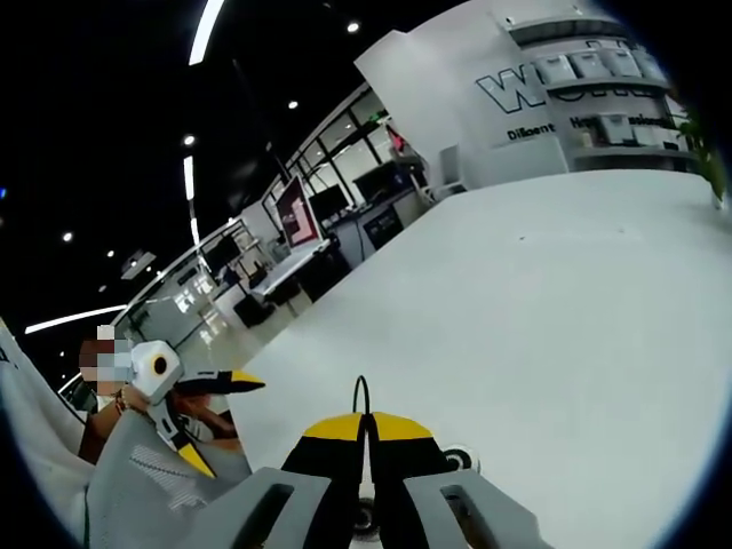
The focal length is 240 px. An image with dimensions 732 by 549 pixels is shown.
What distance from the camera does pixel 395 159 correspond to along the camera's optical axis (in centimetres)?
229.2

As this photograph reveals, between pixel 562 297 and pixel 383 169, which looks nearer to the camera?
pixel 562 297

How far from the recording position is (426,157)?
2179 mm

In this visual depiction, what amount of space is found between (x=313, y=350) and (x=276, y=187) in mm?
4998

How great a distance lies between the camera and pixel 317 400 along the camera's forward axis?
0.309 meters

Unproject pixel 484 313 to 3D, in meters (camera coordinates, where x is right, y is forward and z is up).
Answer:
(0.154, 0.296, -0.025)

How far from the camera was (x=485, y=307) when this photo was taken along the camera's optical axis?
307mm

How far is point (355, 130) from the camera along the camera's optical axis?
10.815 feet

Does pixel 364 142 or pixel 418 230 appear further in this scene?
pixel 364 142

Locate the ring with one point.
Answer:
[361,396]

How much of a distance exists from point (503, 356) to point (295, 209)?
30.46 inches

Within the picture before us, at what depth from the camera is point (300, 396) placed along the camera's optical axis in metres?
0.335

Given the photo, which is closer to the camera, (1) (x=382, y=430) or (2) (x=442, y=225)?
(1) (x=382, y=430)

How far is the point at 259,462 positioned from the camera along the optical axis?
240 mm

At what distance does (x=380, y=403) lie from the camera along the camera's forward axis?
10.16 inches

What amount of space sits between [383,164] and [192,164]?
267.6 centimetres

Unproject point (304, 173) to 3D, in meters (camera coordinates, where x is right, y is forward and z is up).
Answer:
(-1.268, 4.282, 2.433)

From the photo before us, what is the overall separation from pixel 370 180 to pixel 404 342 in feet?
11.430
